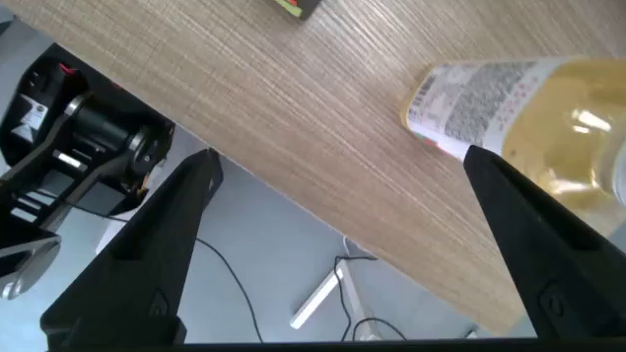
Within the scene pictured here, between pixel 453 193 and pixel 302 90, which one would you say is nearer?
pixel 302 90

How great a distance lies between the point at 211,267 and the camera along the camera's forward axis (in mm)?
1152

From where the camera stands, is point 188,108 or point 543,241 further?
point 188,108

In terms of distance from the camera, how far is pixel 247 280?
117.6 cm

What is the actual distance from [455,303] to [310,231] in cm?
83.2

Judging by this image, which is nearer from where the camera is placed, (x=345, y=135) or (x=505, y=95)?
(x=505, y=95)

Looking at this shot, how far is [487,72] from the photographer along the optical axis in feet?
0.58

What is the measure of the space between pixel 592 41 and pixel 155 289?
1.162 ft

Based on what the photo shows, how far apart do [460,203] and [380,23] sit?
0.17 m

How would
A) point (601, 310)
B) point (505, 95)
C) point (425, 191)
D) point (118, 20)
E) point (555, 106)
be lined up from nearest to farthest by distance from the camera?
point (601, 310) < point (555, 106) < point (505, 95) < point (118, 20) < point (425, 191)

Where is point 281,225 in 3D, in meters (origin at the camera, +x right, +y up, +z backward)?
(-0.108, -0.172, -1.127)

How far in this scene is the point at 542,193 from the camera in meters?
0.09

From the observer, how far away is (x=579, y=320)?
69mm

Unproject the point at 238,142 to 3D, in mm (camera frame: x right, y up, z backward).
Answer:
(-59, 27, -256)

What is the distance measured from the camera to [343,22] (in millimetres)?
237

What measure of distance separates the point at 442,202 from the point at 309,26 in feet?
0.62

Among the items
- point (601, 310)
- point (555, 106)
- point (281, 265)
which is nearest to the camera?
point (601, 310)

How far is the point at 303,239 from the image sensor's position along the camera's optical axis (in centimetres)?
115.6

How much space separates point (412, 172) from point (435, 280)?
12.2cm

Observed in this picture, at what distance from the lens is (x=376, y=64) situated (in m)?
0.25

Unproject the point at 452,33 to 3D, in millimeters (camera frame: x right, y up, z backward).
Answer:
(108, 110, -248)

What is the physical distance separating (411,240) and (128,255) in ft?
0.88

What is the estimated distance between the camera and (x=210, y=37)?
0.753 ft
